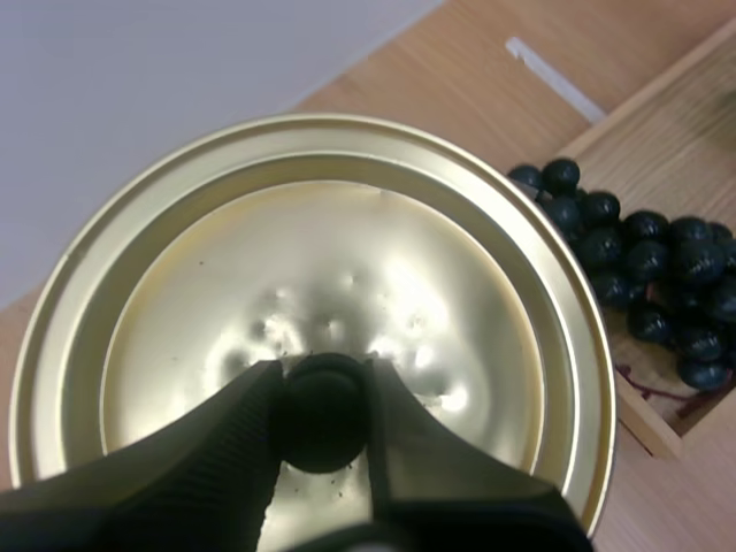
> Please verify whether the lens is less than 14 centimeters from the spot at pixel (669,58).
No.
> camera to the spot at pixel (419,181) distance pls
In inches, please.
6.3 inches.
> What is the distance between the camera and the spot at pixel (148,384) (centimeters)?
15.2 centimeters.
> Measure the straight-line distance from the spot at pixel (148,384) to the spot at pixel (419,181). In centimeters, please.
11.7 centimeters.
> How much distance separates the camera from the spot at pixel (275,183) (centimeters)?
16.0 centimeters.
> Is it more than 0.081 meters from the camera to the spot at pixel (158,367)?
Yes.
